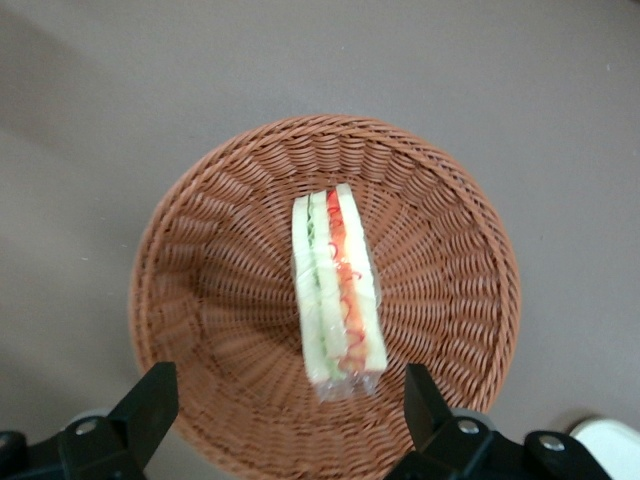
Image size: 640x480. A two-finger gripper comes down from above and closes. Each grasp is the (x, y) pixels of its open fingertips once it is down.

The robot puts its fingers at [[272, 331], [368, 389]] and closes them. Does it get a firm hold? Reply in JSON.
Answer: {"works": true}

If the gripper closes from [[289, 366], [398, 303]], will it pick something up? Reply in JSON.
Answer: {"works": true}

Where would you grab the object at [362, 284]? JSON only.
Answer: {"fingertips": [[277, 307], [402, 336]]}

